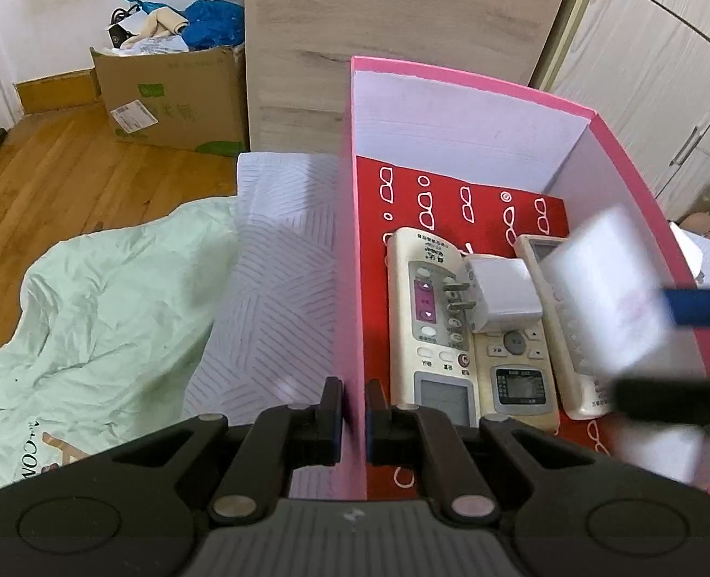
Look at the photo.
The distance between the lens and the spot at pixel (x=502, y=67) is 53.8 cm.
Of the two, the spot at pixel (x=83, y=284) and the spot at pixel (x=72, y=112), the one nearest the camera is the spot at pixel (x=83, y=284).
The depth of the spot at pixel (x=496, y=458) is 7.8 cm.
The 3D distance between the spot at pixel (x=502, y=67) and the spot at pixel (x=83, y=284) comes to 76.8 cm.
In the depth comparison of the spot at pixel (x=583, y=191) and the spot at pixel (x=226, y=261), the closer one is the spot at pixel (x=583, y=191).
Along the camera's viewing axis, the spot at pixel (x=224, y=47) is 59.9 cm out.
In the real scene, the spot at pixel (x=583, y=191) and the spot at pixel (x=72, y=112) are separated by 129.3 cm, point to point.
